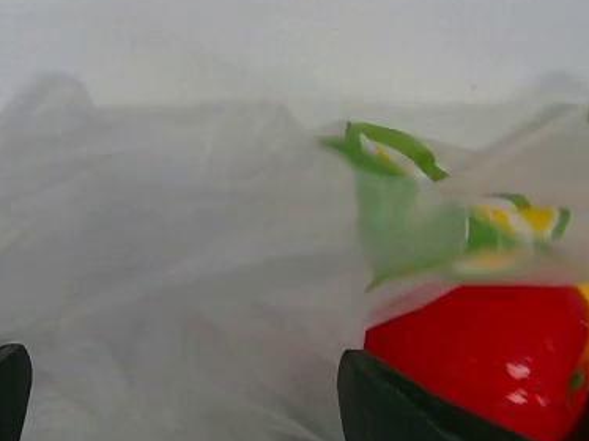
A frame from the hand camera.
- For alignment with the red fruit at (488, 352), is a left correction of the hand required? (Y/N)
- N.
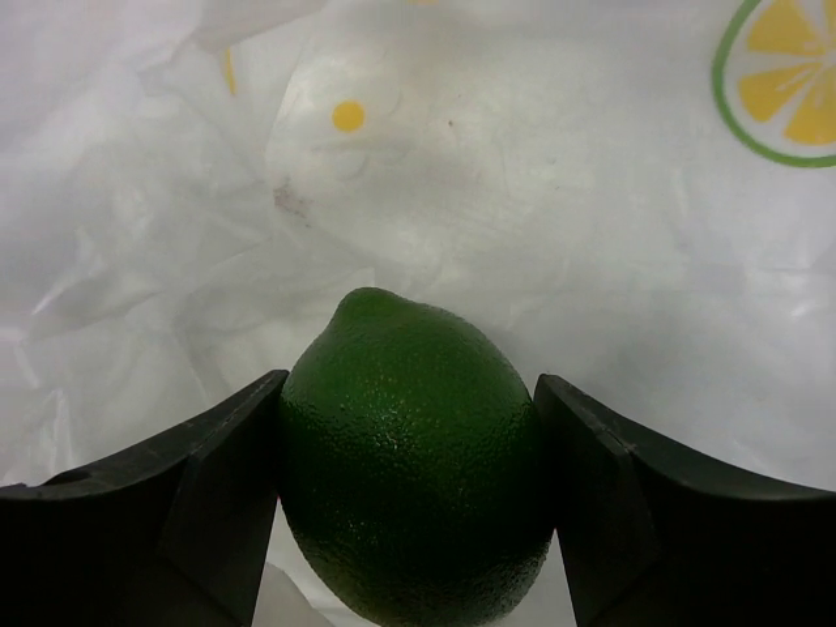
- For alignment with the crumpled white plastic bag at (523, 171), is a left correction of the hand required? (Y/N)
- N.
